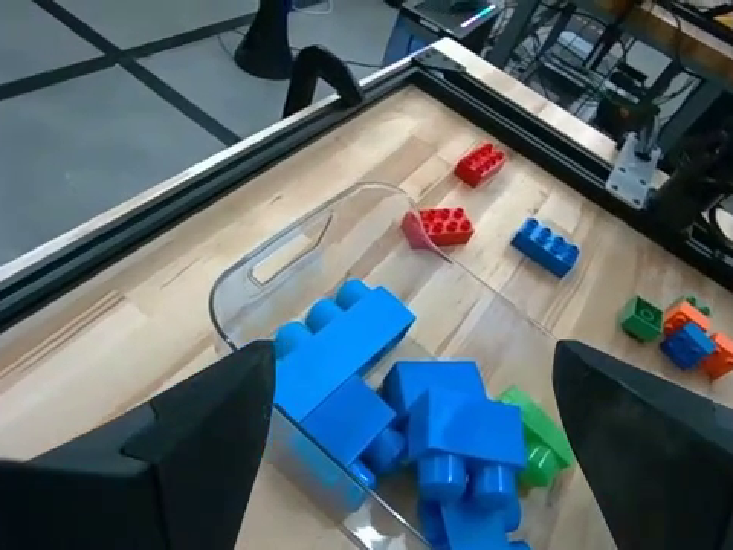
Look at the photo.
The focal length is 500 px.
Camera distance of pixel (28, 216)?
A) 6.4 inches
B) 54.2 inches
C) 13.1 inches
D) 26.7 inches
B)
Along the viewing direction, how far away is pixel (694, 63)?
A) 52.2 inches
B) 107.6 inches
A)
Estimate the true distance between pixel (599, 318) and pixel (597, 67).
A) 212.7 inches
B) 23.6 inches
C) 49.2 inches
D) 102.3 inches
D)
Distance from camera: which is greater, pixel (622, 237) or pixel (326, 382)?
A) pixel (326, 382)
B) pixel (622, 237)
B)
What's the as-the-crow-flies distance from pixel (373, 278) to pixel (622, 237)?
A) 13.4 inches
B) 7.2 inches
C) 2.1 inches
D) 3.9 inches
A)
